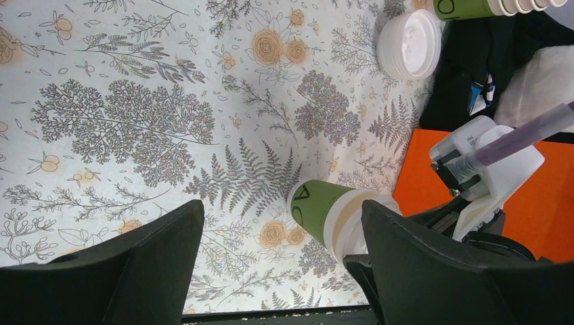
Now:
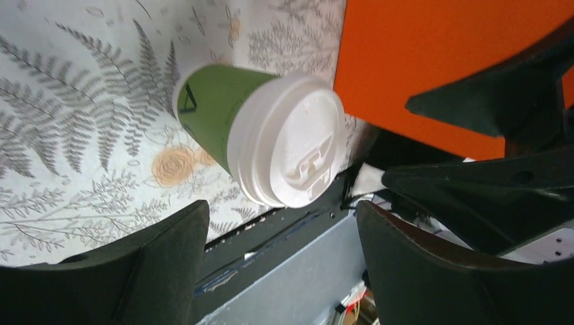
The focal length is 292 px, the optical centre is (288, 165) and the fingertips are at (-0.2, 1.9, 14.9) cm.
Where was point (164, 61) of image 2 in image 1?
[295, 170]
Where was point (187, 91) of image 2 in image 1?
[304, 188]
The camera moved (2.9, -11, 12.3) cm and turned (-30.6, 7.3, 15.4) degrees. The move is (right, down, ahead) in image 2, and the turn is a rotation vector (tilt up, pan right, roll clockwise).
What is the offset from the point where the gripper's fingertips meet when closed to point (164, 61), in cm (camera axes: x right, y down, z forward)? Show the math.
Same point in image 1: (295, 170)
Lens distortion: small
With the camera's turn undone = (295, 170) rotated by (30.6, -7.3, -15.4) degrees = (233, 4)
Parallax in x = 233 - 164 = 69 px
Pixels from centre = 233 - 288 = -55 px
Depth = (focal length * move right - pixels from centre * move ahead) / parallax = (292 * 2.9 - (-55) * 12.3) / 69 = (846.8 - (-676.5)) / 69 = 1523.3 / 69 = 22.1 cm
Right of the camera = (x - centre x) * depth / focal length = (164 - 288) * 22.1 / 292 = -9.4 cm
Down from the camera = (y - centre y) * depth / focal length = (61 - 165) * 22.1 / 292 = -7.9 cm
Offset = (right, down, depth) - fingertips = (-9.4, -7.9, 22.1) - (-0.2, 1.9, 14.9) = (-9.2, -9.8, 7.2) cm
If I closed now, would that point be between the fingertips? no
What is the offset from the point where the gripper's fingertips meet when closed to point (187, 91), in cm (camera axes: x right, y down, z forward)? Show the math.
Same point in image 1: (304, 188)
Lens distortion: small
With the camera's turn undone = (304, 188) rotated by (30.6, -7.3, -15.4) degrees = (249, 23)
Parallax in y = 23 - 91 = -68 px
Pixels from centre = 23 - 165 = -142 px
Depth = (focal length * move down - pixels from centre * move ahead) / parallax = (292 * (-11) - (-142) * 12.3) / (-68) = (-3212 - (-1746.6)) / (-68) = -1465.4 / (-68) = 21.6 cm
Right of the camera = (x - centre x) * depth / focal length = (187 - 288) * 21.6 / 292 = -7.5 cm
Down from the camera = (y - centre y) * depth / focal length = (91 - 165) * 21.6 / 292 = -5.5 cm
Offset = (right, down, depth) - fingertips = (-7.5, -5.5, 21.6) - (-0.2, 1.9, 14.9) = (-7.3, -7.4, 6.7) cm
If I closed now, would that point be between the fingertips? no
